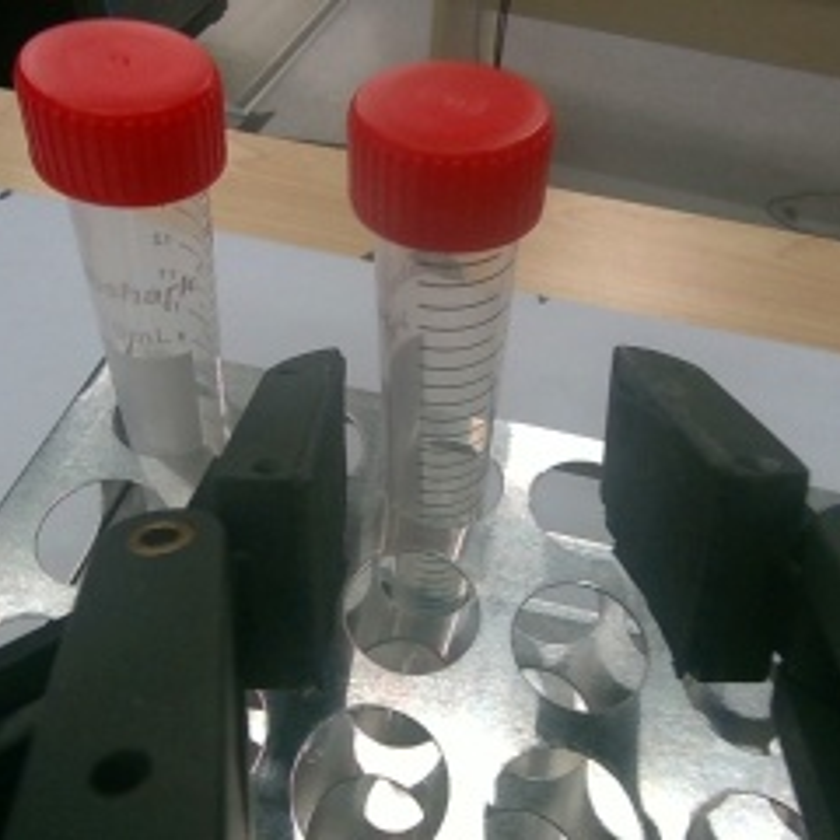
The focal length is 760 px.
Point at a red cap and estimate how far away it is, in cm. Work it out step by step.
Pixel: (117, 78)
Edges: (25, 119), (220, 105)
Apparent size = √((220 - 25)² + (119 - 105)²) = 196 px
True size ≈ 2.0 cm
Depth = focal length × true size / apparent size = 760 × 2.0 / 196 = 7.8 cm
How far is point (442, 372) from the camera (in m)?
0.093
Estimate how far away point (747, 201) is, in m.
1.604
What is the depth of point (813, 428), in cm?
23.4
